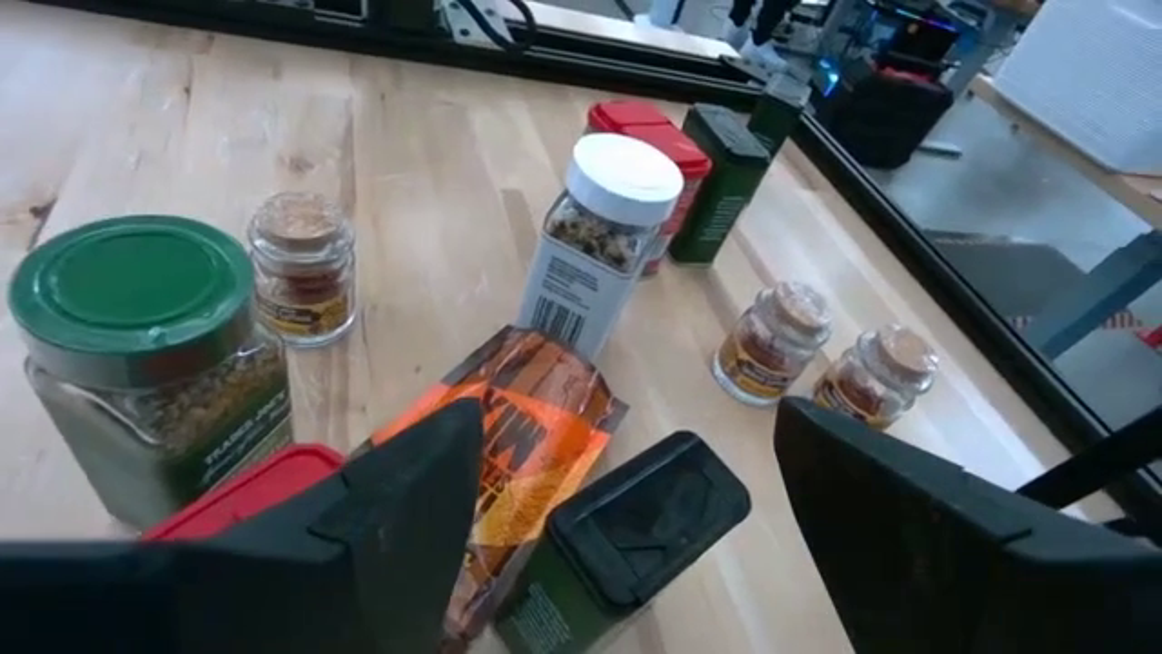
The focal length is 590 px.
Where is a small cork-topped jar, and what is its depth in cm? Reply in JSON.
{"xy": [302, 269], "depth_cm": 22.9}
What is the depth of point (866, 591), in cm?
8.1
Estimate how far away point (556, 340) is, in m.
0.261
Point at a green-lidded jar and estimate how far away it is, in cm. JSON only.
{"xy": [147, 355], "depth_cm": 12.1}
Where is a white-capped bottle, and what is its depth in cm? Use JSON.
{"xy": [596, 237], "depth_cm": 23.0}
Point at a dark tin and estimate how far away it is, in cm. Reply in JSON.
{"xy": [625, 535], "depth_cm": 15.3}
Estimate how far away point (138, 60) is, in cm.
36.5
